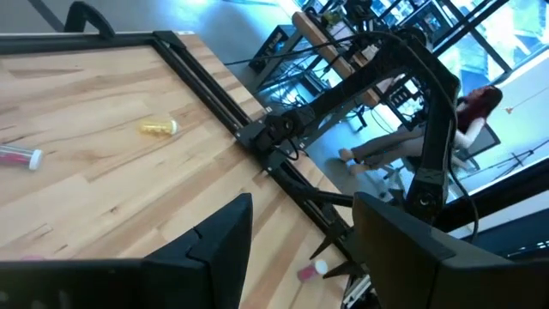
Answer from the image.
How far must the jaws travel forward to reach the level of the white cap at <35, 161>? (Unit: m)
0.23m.
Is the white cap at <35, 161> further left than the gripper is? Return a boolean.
True
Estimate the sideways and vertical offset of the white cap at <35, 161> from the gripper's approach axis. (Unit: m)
0.32m left, 0.07m down.
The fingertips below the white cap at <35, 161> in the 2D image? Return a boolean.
True.
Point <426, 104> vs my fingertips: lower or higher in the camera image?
Higher.
